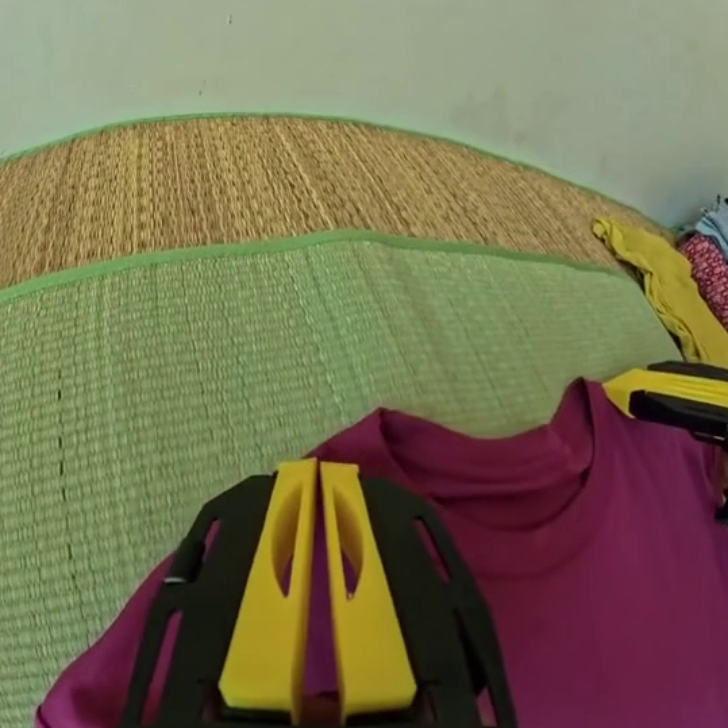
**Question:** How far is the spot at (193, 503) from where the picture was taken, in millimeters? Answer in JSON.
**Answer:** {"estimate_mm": 190}

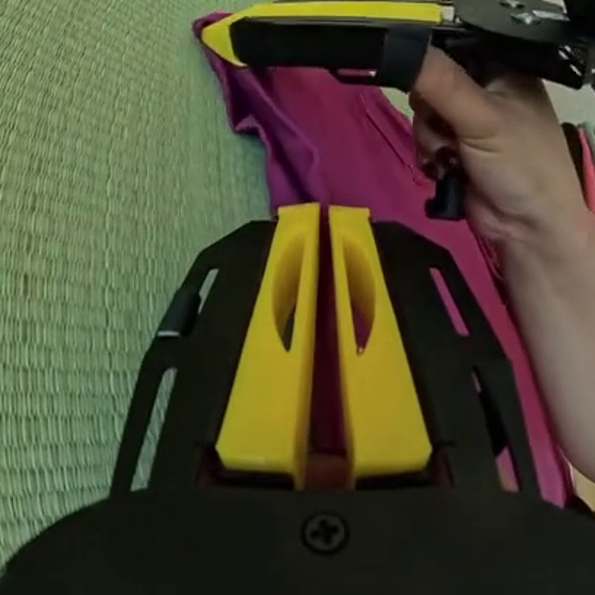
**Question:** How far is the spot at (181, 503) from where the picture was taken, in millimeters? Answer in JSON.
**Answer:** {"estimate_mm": 58}

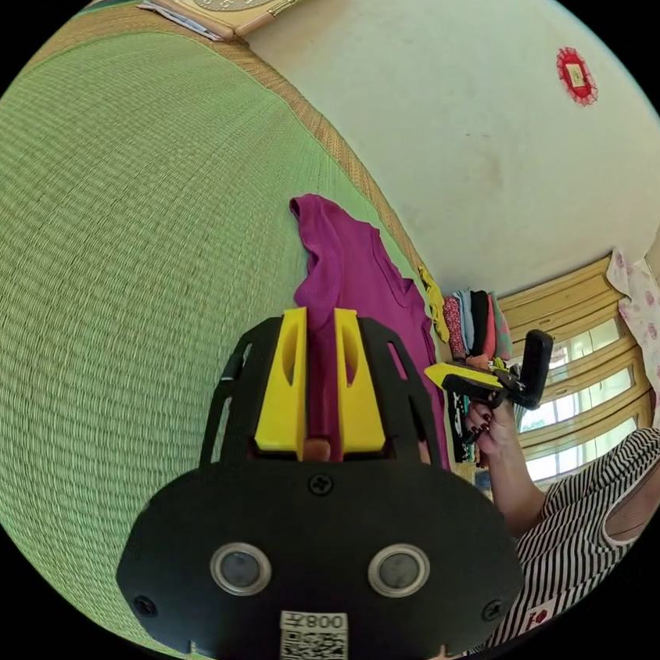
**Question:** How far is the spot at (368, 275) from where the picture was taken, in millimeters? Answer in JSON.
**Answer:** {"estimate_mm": 397}

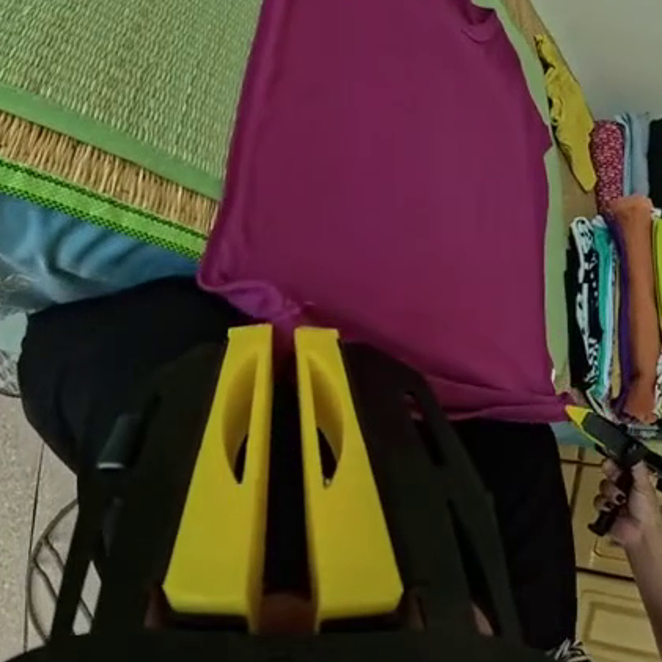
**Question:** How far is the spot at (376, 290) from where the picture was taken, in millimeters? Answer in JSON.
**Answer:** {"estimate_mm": 386}

